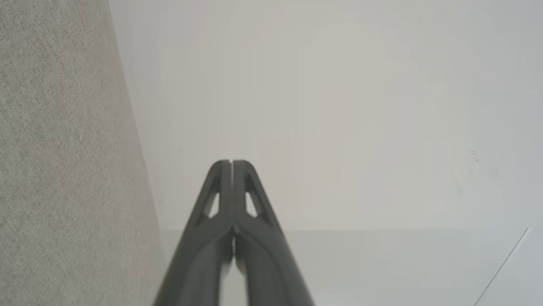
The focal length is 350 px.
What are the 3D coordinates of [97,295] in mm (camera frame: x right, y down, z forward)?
(-169, 138, 341)

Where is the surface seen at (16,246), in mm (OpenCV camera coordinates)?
(-157, 58, 208)

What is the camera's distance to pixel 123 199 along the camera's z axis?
41.7cm

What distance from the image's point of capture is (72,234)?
28.2cm

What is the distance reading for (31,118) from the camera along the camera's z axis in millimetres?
218

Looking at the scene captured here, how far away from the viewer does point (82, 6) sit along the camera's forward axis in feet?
0.961

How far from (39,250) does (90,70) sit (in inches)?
6.50

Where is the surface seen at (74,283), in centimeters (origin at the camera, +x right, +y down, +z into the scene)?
(-16.5, 10.9, 29.1)

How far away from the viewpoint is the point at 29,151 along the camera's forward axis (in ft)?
0.713

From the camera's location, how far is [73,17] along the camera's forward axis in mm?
278

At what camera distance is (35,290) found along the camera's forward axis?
0.755 ft

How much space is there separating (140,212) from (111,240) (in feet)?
0.375

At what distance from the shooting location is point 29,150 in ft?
0.713

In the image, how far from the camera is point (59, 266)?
264 mm

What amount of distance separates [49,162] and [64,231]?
0.061 m
